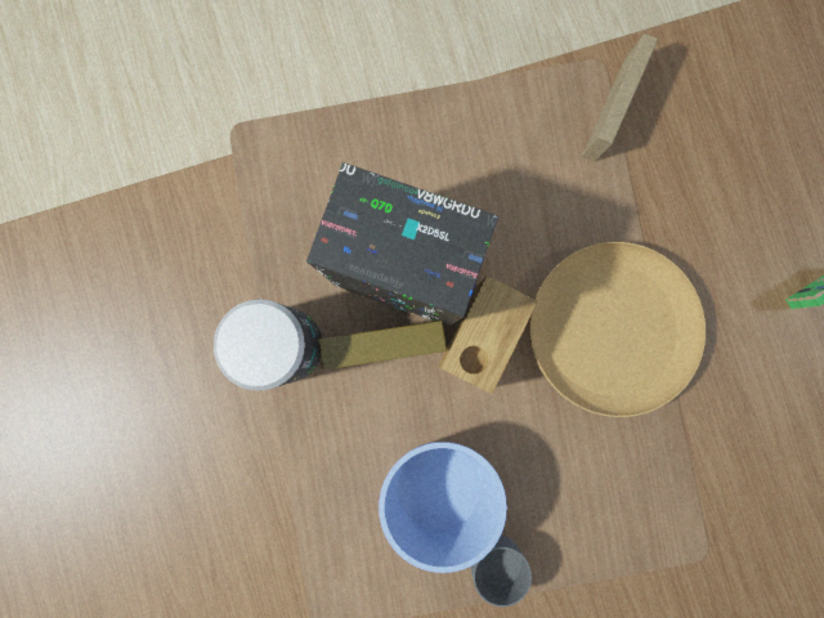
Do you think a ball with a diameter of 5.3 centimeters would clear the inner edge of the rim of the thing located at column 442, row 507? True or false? true
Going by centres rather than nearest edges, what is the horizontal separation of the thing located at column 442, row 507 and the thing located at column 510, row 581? about 8.8 centimeters
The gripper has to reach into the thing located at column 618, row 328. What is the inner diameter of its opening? about 16.5 centimeters
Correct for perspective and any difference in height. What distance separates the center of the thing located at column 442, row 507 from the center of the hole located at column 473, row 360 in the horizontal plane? about 12.9 centimeters
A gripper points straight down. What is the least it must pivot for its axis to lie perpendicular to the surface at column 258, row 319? about 0°
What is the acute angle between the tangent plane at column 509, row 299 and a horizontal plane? about 0°
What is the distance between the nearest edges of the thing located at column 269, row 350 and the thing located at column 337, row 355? about 0.5 centimeters
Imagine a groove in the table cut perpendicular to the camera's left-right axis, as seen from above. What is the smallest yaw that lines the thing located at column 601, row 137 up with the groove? about 24°
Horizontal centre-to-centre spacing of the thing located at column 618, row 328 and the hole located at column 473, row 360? about 14.6 centimeters
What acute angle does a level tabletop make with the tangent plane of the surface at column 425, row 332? about 0°
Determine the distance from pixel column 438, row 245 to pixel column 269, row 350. about 16.5 centimeters
